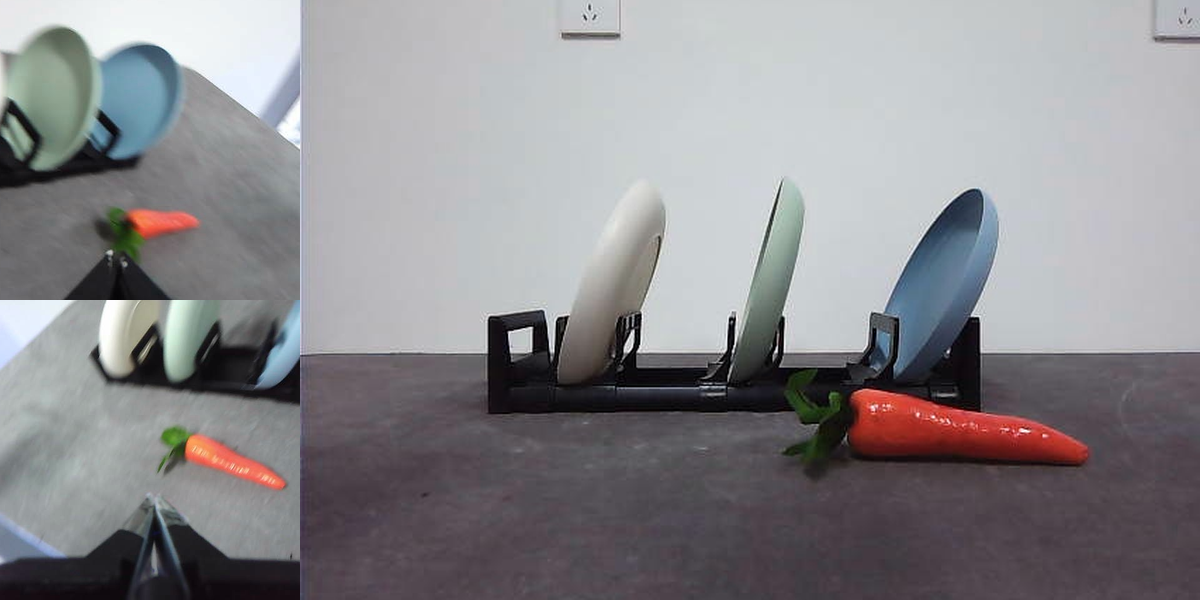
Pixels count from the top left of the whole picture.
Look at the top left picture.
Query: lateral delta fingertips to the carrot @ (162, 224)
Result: 0.064 m to the right
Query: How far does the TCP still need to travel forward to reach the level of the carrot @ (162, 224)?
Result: Approx. 0.372 m
